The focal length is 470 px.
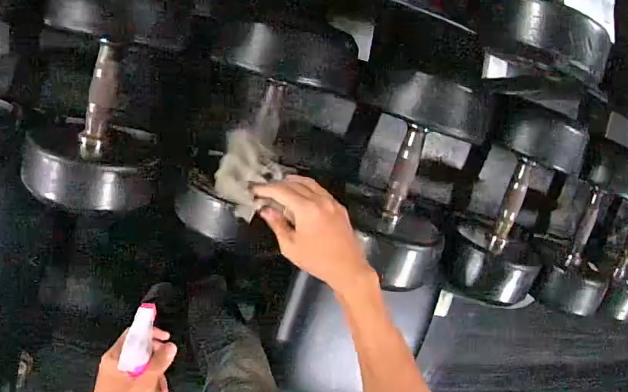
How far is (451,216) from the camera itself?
786 mm

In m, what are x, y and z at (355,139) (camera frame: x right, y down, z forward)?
(0.062, -0.080, 0.681)

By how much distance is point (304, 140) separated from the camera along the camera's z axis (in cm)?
63.2

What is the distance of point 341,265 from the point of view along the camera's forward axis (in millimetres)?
478

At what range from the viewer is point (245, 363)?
79.8 cm

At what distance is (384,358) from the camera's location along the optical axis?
44.6 cm

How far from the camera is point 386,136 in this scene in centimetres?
69.6

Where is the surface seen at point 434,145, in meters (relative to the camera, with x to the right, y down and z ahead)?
(0.197, -0.076, 0.736)

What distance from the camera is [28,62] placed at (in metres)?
0.55

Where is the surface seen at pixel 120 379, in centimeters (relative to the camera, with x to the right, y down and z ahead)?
(-18.2, 19.0, 41.8)

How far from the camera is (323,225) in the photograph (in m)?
0.49

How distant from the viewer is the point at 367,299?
0.46m
